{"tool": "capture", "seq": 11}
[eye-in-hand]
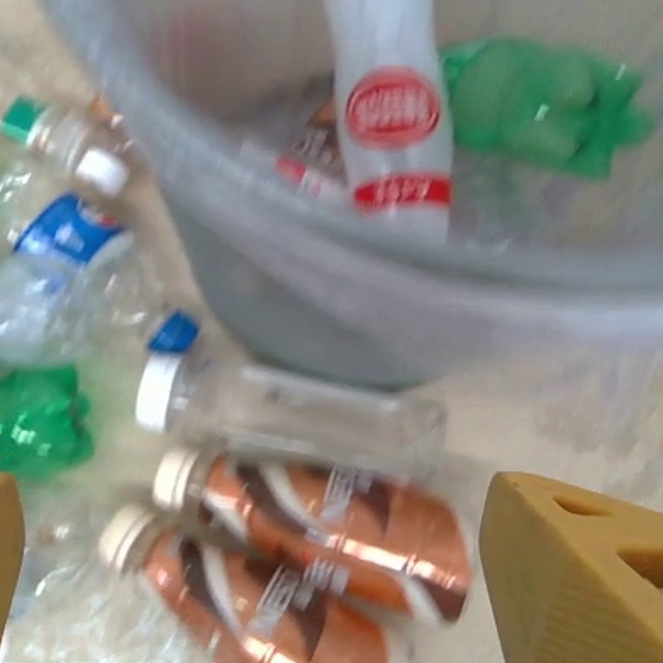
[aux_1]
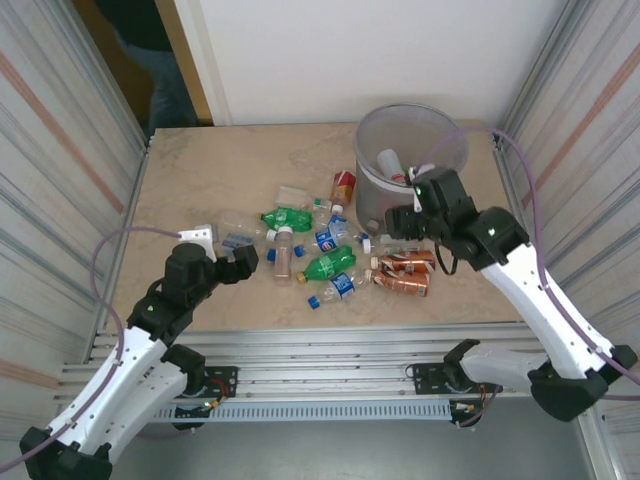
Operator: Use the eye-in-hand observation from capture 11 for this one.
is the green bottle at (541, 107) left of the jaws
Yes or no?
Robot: no
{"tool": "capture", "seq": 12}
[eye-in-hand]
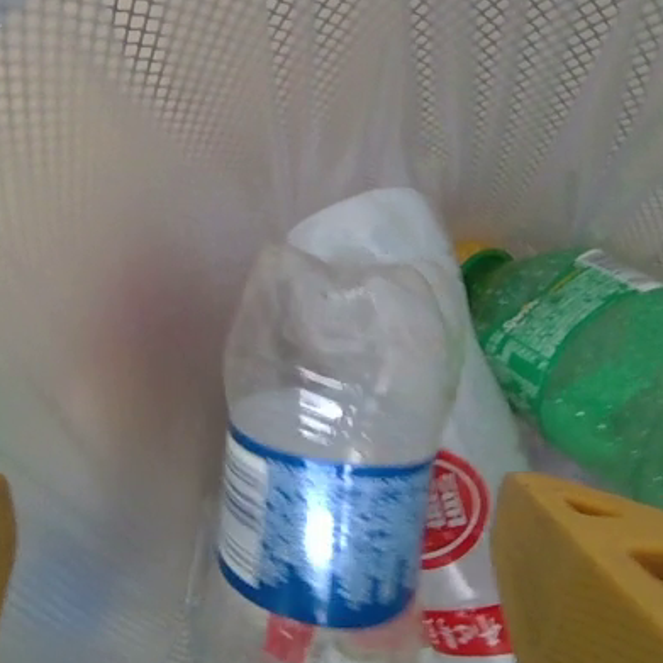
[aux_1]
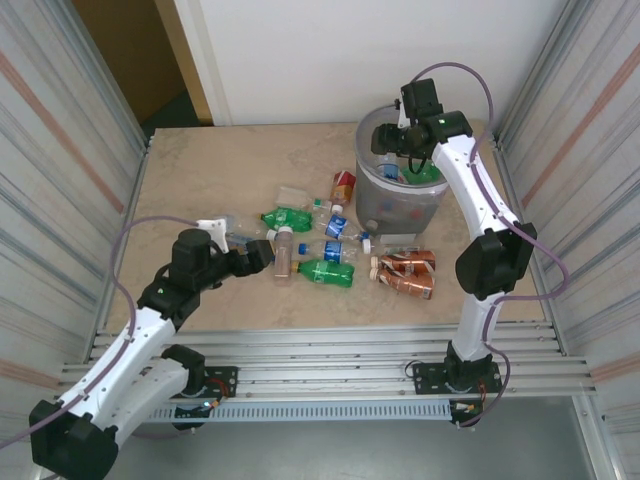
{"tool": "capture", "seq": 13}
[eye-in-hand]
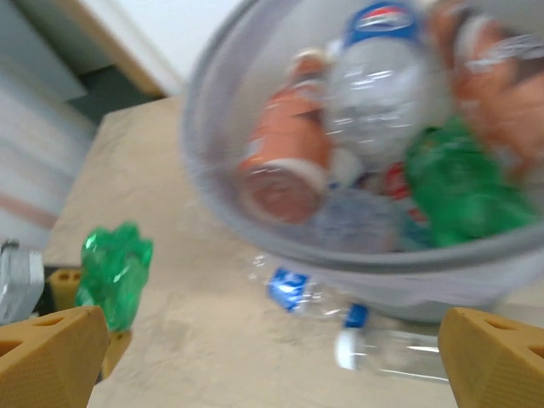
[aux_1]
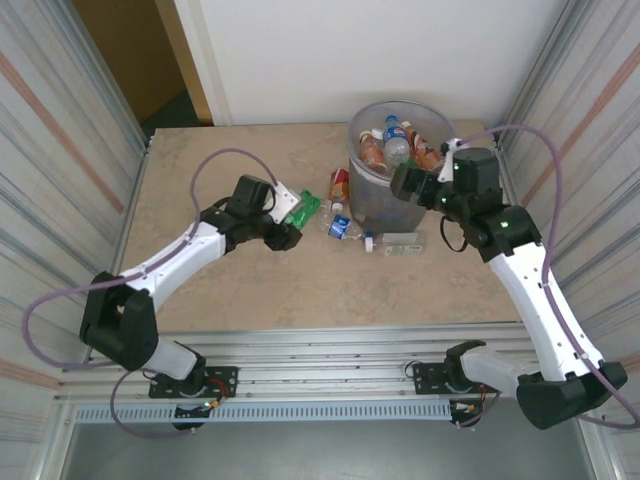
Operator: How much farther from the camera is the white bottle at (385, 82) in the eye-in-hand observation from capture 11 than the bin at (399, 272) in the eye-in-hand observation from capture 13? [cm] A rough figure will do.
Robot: 19 cm
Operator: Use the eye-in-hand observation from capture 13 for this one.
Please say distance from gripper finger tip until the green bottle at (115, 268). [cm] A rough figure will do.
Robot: 22 cm
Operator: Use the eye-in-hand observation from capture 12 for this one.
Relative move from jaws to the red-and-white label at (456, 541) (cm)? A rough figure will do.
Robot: right 6 cm, down 9 cm, forward 7 cm
